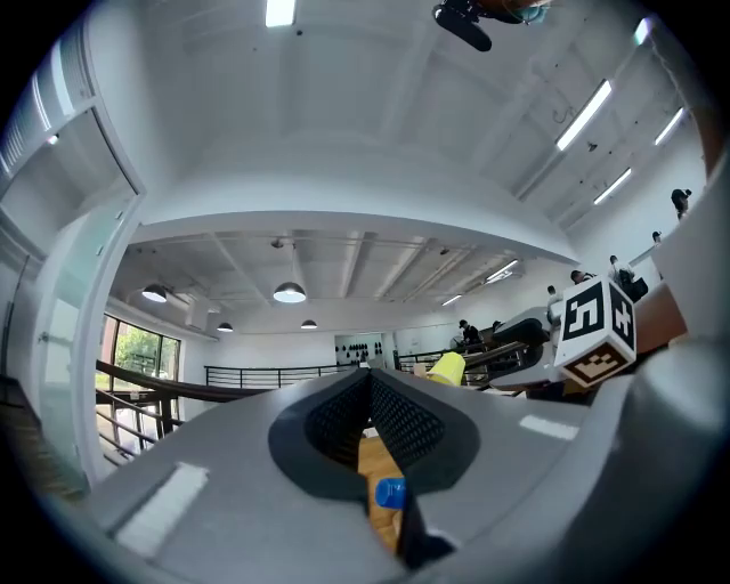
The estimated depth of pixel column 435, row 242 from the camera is 12.3 feet.
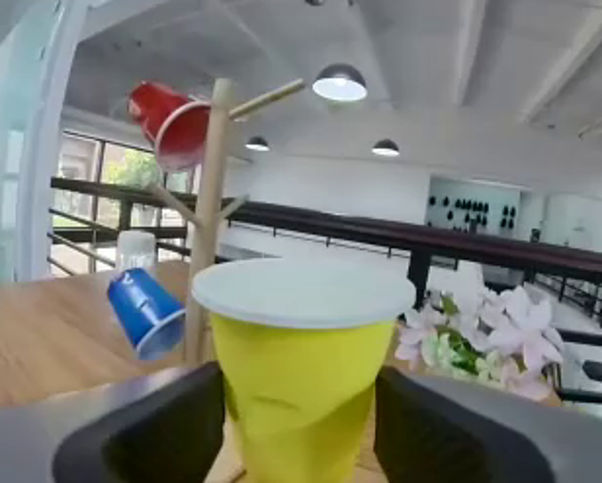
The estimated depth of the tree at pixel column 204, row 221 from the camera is 0.8 feet.
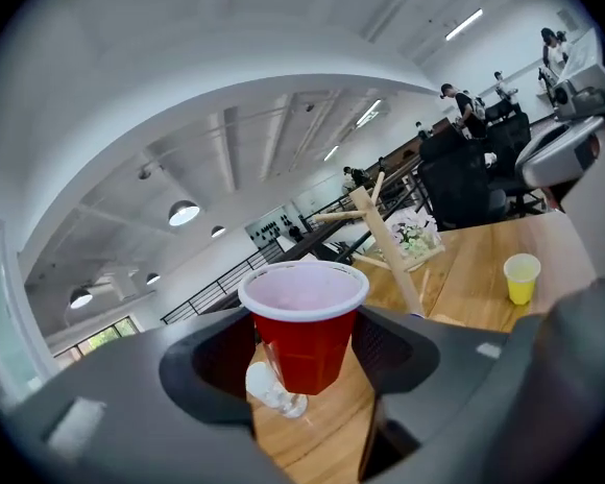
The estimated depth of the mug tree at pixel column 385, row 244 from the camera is 0.6 feet.
